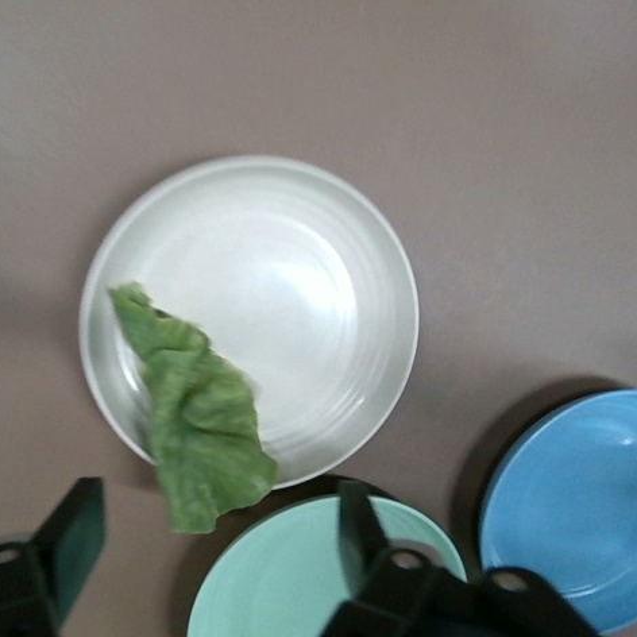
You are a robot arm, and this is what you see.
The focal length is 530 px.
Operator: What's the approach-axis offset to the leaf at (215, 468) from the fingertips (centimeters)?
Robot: 13.7 cm.
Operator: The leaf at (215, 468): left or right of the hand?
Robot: Left.
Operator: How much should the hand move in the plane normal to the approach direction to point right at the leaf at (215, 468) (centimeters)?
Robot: 1.2 cm left, 3.7 cm down.
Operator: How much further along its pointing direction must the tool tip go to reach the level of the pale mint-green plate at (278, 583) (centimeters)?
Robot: 18.7 cm.
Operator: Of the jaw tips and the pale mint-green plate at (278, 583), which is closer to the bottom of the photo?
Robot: The pale mint-green plate at (278, 583).
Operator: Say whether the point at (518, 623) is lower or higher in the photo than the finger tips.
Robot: Lower.
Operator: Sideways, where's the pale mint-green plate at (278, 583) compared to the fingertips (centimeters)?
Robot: 2.7 cm right.
